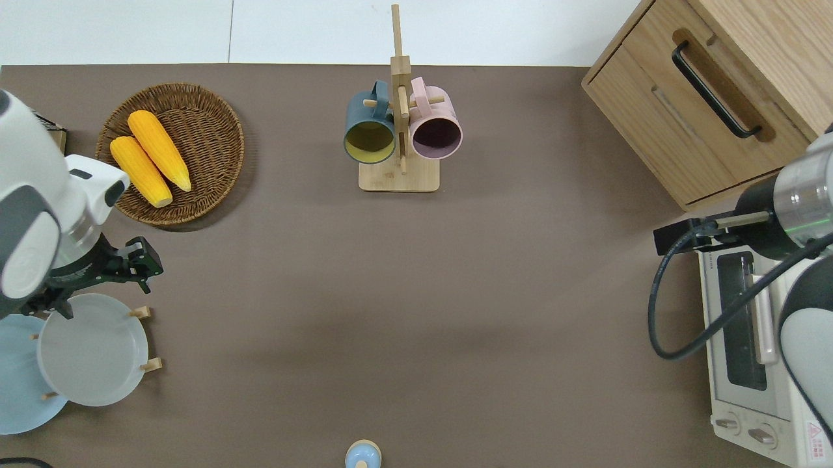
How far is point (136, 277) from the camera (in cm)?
57.0
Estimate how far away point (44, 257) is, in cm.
35.9
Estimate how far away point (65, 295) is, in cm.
52.2
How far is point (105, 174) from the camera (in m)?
0.478
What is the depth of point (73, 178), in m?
0.424
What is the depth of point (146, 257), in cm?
54.8
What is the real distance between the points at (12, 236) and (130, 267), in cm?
25.7
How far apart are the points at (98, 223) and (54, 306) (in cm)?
16.4
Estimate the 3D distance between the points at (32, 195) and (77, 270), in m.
0.155
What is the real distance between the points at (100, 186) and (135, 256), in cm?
11.4
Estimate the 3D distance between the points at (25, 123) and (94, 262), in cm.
18.5
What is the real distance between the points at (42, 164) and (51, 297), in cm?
24.6
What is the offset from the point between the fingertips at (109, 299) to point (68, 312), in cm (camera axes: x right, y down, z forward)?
-3.0, 1.2, -3.2
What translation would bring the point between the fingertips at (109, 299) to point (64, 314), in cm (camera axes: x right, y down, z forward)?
-2.9, 1.3, -3.9
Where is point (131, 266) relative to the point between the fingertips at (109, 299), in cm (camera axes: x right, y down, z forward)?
4.3, -4.5, -2.1
